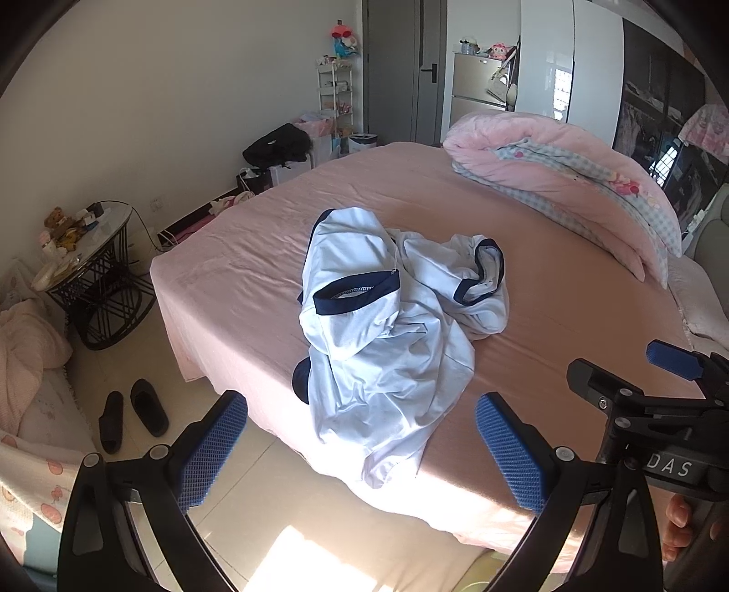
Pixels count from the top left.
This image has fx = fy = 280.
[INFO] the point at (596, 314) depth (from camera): 42.9 centimetres
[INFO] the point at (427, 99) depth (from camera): 220.7 centimetres
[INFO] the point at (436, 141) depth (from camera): 249.6 centimetres
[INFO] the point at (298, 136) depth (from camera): 194.1 centimetres
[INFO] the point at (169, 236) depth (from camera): 155.4 centimetres
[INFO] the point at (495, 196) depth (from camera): 83.2 centimetres
